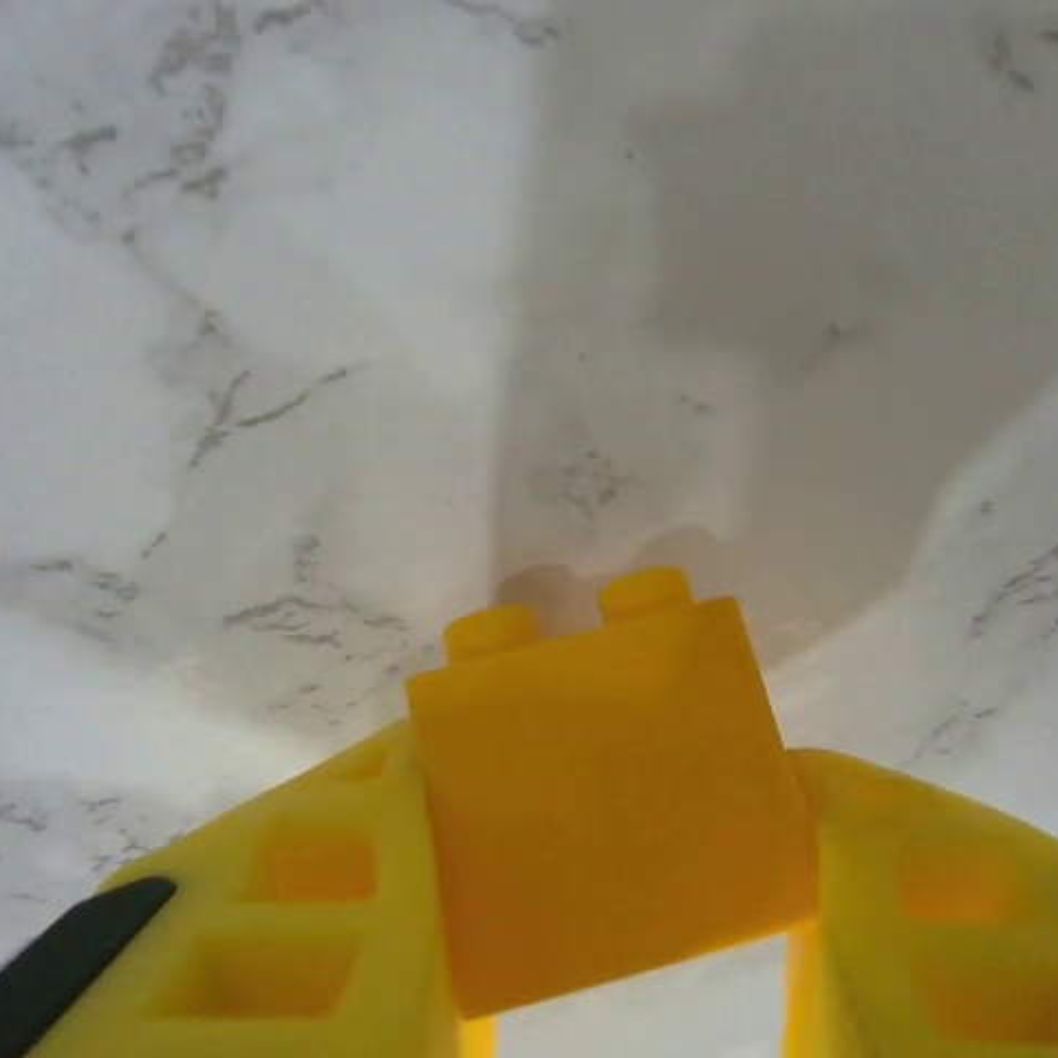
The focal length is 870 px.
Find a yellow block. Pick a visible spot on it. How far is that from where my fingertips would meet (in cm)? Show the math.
Where the fingertips would meet: pixel (634, 794), depth ≈ 9.5 cm
Yellow block: pixel (620, 814), depth ≈ 7.7 cm
Ahead = object depth − fingertip depth = 7.7 − 9.5 = -1.8 cm
Right of the fingertips ≈ -0.1 cm
Down from the fingertips ≈ -0.4 cm
Straight-line distance = √(ahead² + right² + down²) = √((-1.8)² + (-0.1)² + (-0.4)²) = 1.8 cm
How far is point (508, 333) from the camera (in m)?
0.088
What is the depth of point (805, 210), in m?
0.091
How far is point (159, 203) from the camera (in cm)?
7.8
